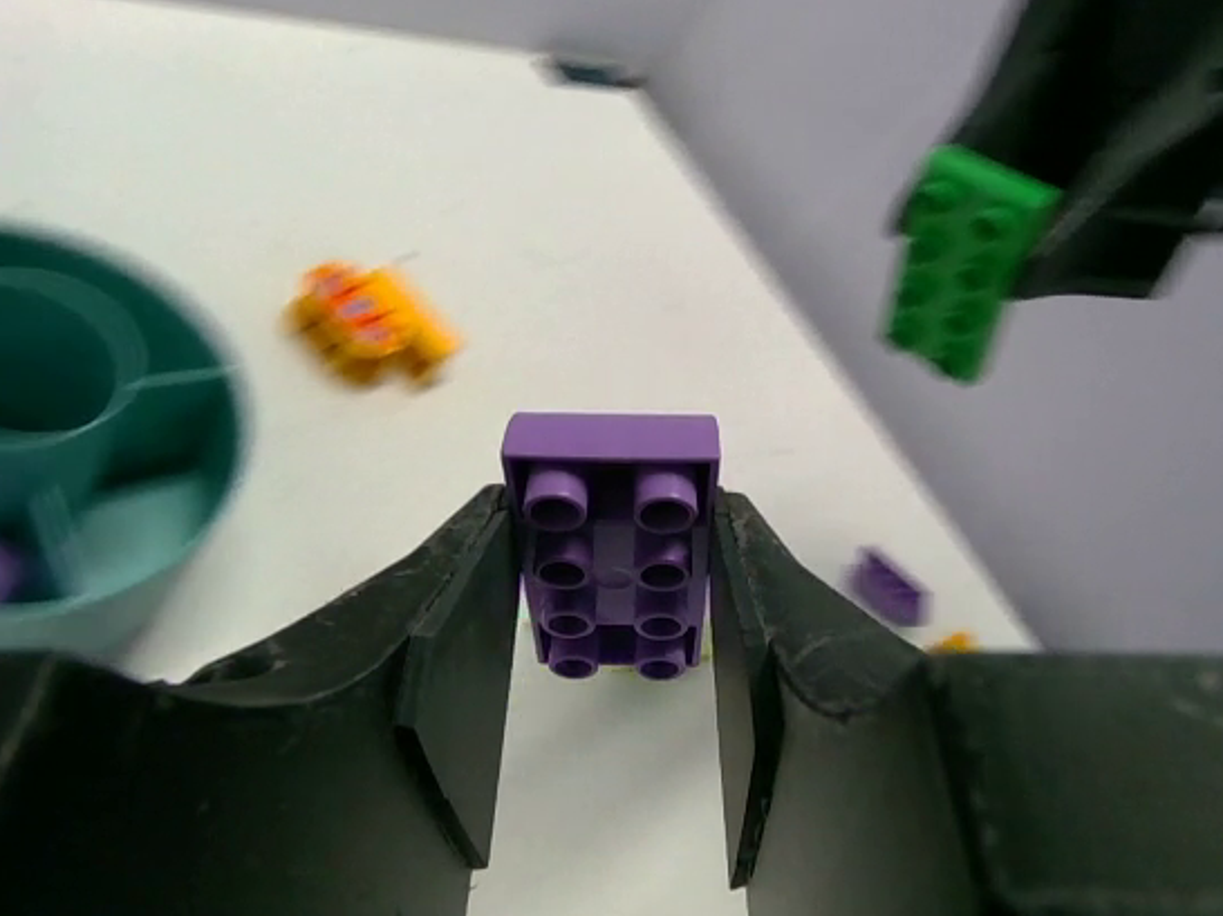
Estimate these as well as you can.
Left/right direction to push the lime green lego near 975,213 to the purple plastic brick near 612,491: left.
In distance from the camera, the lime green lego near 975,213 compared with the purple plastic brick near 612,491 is farther.
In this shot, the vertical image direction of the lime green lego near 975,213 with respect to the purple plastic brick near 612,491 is up.
